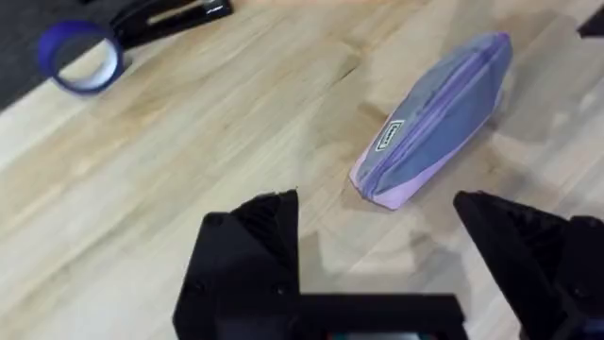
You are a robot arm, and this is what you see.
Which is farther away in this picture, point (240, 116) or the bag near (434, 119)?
Point (240, 116).
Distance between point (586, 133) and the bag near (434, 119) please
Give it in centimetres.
Approximately 21.8 cm.
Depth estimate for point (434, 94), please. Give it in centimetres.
Approximately 32.7 cm.
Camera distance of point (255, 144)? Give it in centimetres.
Approximately 43.7 cm.
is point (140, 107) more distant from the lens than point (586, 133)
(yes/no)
Yes.
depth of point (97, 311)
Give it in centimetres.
Approximately 38.7 cm.
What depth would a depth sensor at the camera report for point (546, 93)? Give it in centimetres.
Approximately 41.4 cm.
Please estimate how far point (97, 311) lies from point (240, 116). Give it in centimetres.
Approximately 28.2 cm.
